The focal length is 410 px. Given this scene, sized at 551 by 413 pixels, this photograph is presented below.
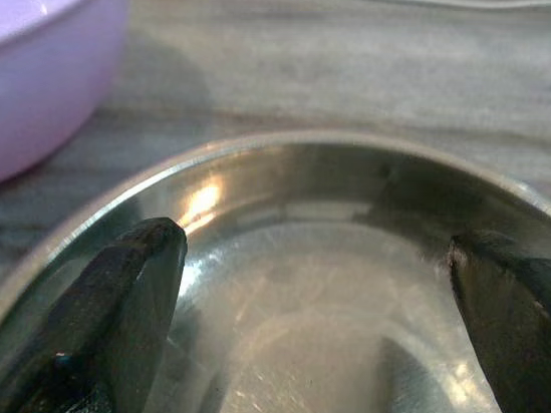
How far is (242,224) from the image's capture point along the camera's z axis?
0.127 meters

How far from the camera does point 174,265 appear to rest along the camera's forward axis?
0.310 ft

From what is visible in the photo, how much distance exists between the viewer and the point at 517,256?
0.078 m

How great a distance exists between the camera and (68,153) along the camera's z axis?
0.486ft

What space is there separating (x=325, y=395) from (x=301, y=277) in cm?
3.4

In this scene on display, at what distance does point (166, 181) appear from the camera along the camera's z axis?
118 millimetres

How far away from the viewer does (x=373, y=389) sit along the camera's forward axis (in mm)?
104

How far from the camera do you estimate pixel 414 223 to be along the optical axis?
0.130 metres

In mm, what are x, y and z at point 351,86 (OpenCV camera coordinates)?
(34, -54, 186)

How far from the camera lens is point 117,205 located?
11.3 centimetres

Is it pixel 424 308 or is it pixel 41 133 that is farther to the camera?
pixel 41 133

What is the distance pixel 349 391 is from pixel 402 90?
0.446 feet

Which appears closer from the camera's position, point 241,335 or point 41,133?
point 241,335

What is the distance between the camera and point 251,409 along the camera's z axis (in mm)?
101

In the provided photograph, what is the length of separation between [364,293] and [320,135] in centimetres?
5.0

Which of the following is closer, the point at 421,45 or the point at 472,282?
the point at 472,282

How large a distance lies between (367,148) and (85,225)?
86 mm

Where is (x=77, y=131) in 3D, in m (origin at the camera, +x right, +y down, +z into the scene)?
(-0.076, -0.029, 0.155)

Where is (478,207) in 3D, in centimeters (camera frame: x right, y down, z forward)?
(6.6, 0.0, 13.2)

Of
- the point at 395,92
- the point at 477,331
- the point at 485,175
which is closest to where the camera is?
the point at 477,331

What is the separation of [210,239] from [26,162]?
7.5 centimetres

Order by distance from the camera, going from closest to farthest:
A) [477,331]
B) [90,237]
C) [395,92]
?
1. [477,331]
2. [90,237]
3. [395,92]

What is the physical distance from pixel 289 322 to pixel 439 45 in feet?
0.565
